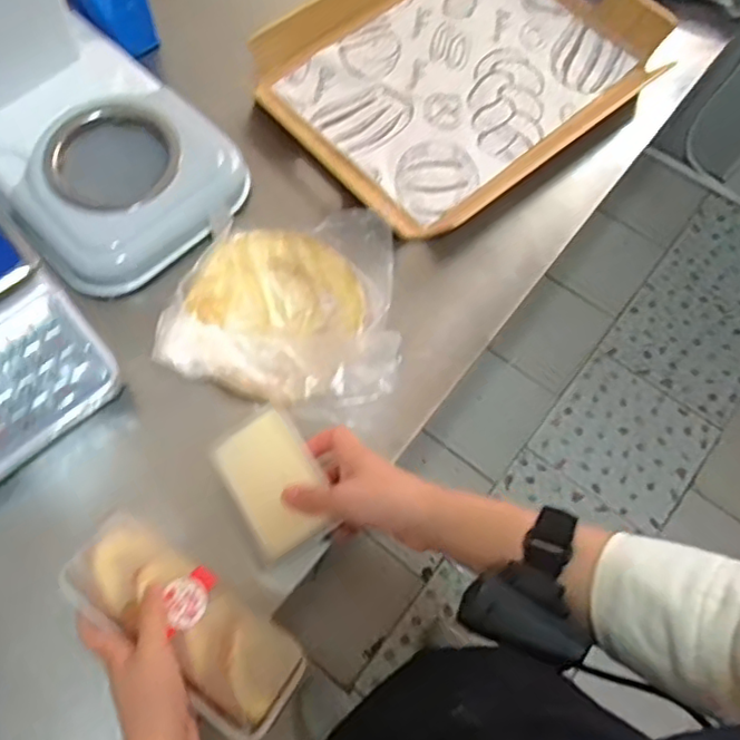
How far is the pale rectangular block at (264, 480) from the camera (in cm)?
52.9
